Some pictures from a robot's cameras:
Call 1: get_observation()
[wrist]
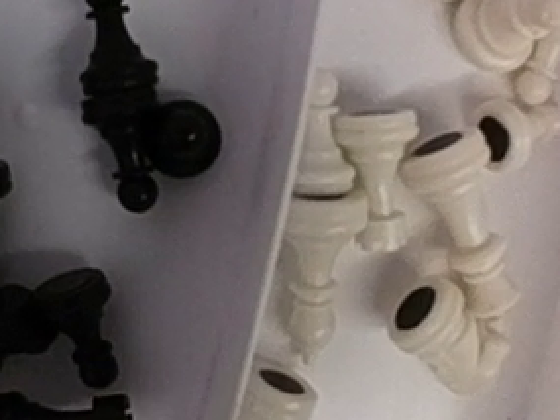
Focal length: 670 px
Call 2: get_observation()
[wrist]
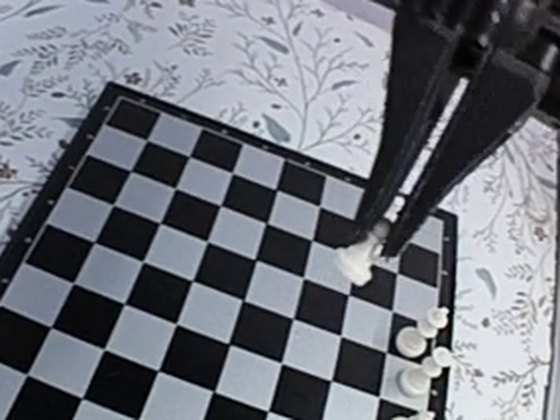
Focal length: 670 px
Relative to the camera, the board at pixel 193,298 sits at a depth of 387 millimetres.
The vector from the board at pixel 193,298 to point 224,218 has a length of 65 millimetres.
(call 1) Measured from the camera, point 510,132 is 139 millimetres away.
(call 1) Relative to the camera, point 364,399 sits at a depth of 146 millimetres.
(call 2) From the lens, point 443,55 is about 201 millimetres away.
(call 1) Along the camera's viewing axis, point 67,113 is 133 millimetres out.
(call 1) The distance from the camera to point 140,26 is 135 millimetres.
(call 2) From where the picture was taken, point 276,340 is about 388 millimetres away.
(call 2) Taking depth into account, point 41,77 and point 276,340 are 268 millimetres apart.
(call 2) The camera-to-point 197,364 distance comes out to 363 millimetres.
